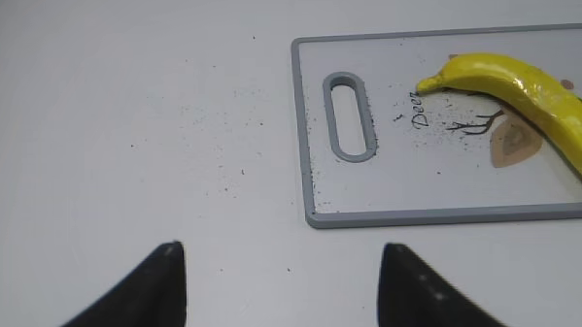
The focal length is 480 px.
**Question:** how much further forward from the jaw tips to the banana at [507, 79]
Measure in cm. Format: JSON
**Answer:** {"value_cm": 31.8}

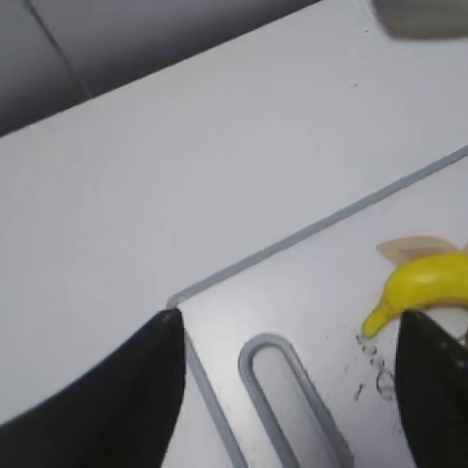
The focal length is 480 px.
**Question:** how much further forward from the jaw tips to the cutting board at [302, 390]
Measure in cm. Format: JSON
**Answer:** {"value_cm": 15.9}

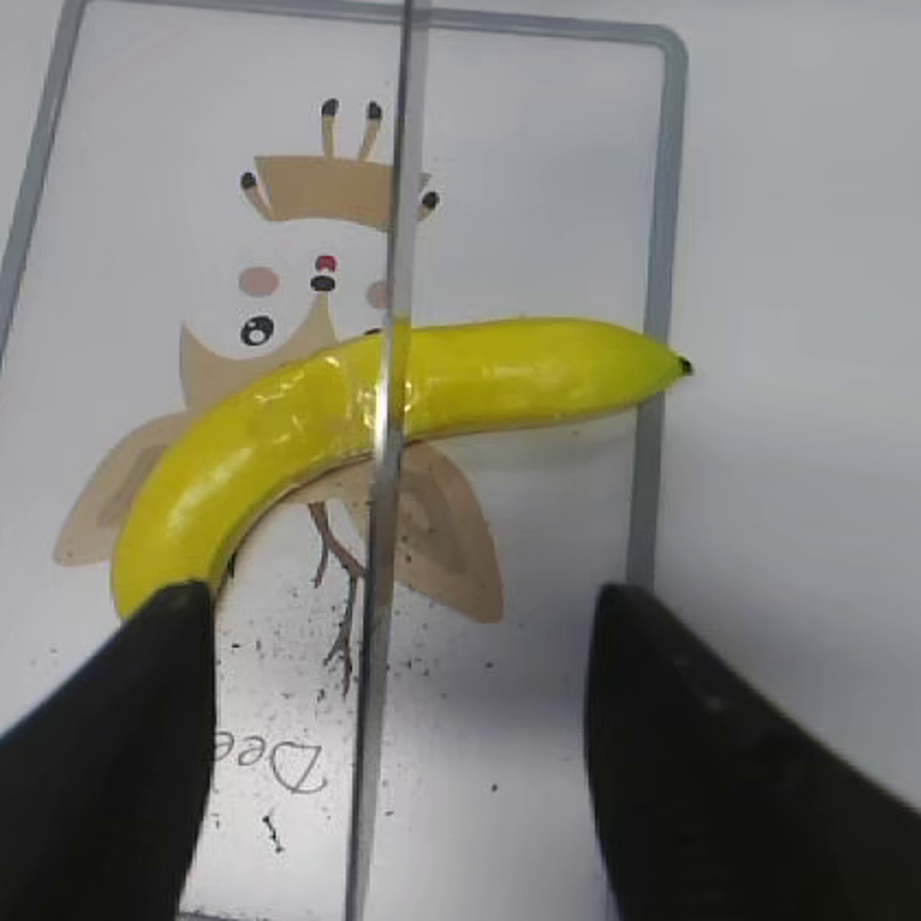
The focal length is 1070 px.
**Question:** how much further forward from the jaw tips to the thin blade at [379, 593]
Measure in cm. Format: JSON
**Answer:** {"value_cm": 18.3}

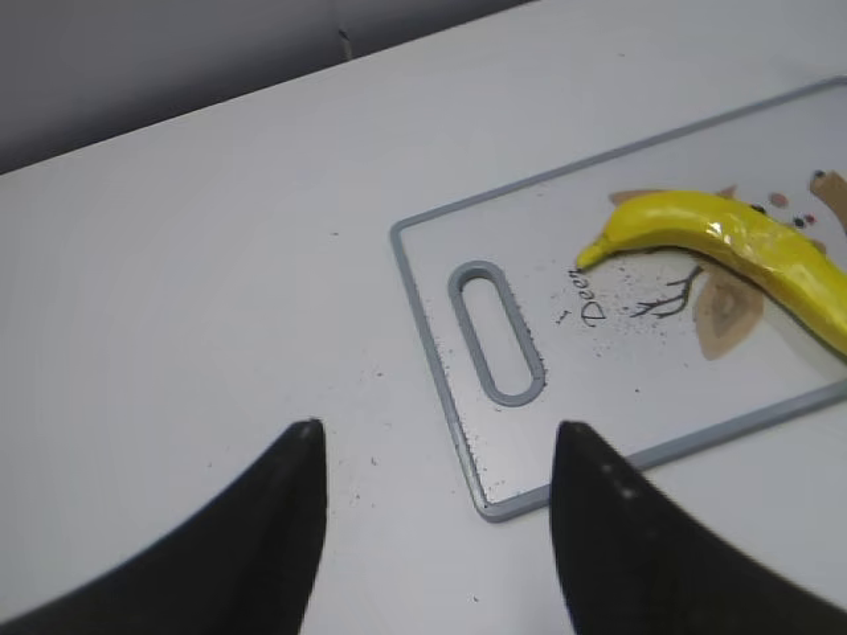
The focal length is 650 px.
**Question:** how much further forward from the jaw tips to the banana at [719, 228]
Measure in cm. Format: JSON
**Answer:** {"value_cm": 29.3}

